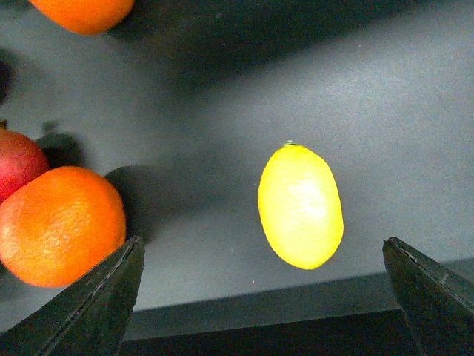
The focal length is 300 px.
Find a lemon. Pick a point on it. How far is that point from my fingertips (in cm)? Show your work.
Where the fingertips would meet: at (260, 248), depth: about 10.0 cm
Lemon: at (301, 205), depth: about 17.7 cm
Forward = object depth - fingertip depth = 17.7 - 10.0 = 7.7 cm
Right of the fingertips: about 3.1 cm
Down from the fingertips: about -0.8 cm
Distance = sqrt(forward^2 + right^2 + down^2) = sqrt(7.7^2 + 3.1^2 + (-0.8)^2) = 8.3 cm
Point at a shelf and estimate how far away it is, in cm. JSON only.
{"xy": [415, 89], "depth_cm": 20.1}
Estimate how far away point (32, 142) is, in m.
0.261
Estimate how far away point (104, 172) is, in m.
0.271
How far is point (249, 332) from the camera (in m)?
0.230
